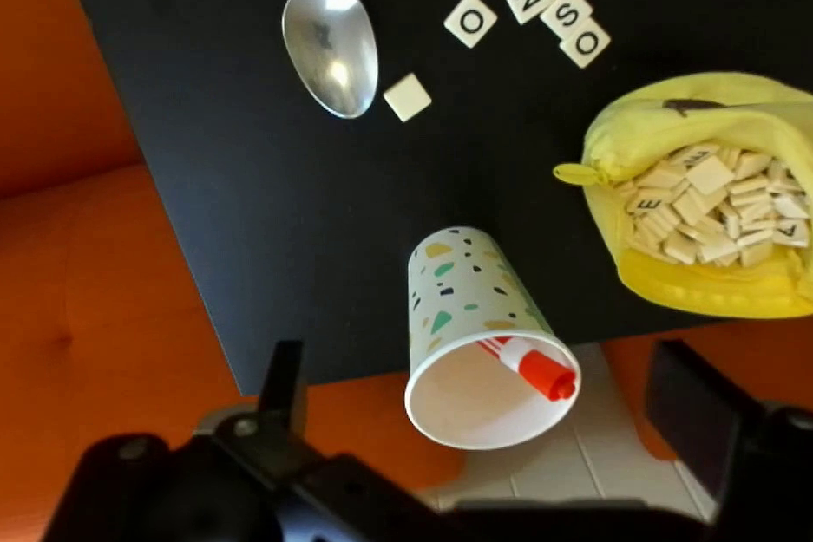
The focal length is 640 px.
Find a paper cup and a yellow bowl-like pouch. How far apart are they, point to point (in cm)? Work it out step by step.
Paper cup: at (463, 301), depth ≈ 31.2 cm
Yellow bowl-like pouch: at (721, 301), depth ≈ 37.9 cm
Gap across the image ≈ 16.4 cm
Depth gap = 37.9 − 31.2 = 6.7 cm
Total distance = √(gap across the image² + depth gap²) = √(16.4² + 6.7²) = 17.7 cm
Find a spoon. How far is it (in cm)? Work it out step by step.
Location: (331, 50)
Opposite edges: (288, 53), (372, 29)
Size in the image = √((372 − 288)² + (53 − 29)²) = 87 px
Physical size ≈ 4.2 cm
Depth = focal length × physical size ÷ size in the image = 640 × 4.2 ÷ 87 = 30.9 cm
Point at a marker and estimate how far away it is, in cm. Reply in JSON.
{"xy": [539, 368], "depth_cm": 30.9}
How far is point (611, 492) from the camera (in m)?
0.660
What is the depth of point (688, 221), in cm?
36.1
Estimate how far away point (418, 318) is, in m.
0.332
